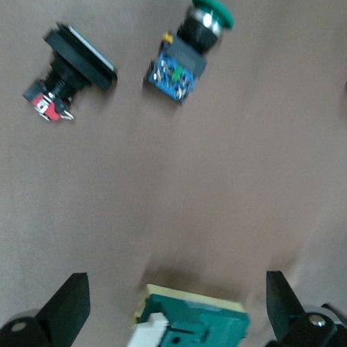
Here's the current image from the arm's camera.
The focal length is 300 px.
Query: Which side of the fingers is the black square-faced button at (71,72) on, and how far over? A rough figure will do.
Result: Something like 8 cm left.
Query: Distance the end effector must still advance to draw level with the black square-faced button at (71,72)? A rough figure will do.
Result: I'd say 6 cm.
